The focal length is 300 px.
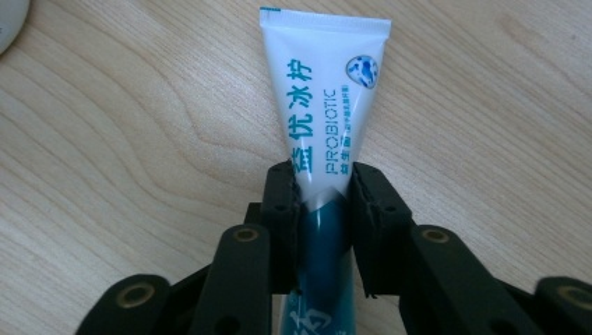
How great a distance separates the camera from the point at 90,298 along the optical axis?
114mm

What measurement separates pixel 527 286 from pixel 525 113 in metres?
0.068

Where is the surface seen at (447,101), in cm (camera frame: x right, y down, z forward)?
(6.0, -2.6, 11.9)

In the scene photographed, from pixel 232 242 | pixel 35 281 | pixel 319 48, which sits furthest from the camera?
pixel 35 281

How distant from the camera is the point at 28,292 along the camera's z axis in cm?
11.4

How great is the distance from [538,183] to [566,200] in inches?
0.50

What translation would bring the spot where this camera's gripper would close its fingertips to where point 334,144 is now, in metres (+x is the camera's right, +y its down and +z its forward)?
(0.003, -0.015, -0.022)

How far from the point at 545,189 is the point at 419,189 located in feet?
0.163

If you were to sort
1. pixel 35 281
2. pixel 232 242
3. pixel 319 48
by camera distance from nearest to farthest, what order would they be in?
1. pixel 232 242
2. pixel 319 48
3. pixel 35 281

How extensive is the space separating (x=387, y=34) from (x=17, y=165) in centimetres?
14.4

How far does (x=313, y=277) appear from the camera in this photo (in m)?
0.084

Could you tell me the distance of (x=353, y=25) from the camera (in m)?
0.093

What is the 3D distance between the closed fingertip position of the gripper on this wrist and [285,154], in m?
0.019

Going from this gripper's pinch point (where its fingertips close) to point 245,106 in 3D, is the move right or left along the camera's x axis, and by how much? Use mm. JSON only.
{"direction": "left", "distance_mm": 28}

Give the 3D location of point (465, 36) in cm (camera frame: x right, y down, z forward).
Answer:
(6.8, -5.2, 12.0)

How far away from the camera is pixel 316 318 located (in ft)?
0.270

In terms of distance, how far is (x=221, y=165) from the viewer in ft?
0.385

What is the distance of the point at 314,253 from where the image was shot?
86mm

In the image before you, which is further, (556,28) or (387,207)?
(556,28)

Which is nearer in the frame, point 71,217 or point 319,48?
point 319,48

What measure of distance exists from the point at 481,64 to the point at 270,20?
86mm

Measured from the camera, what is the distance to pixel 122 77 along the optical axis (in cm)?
11.8

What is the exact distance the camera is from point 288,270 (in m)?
0.076

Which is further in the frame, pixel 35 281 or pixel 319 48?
pixel 35 281

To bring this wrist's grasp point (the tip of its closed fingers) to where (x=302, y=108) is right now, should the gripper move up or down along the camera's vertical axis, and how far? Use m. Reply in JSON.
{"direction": "up", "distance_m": 0.026}

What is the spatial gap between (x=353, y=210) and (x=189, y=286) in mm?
49

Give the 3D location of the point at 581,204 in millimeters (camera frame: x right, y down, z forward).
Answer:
(112, 14, 118)
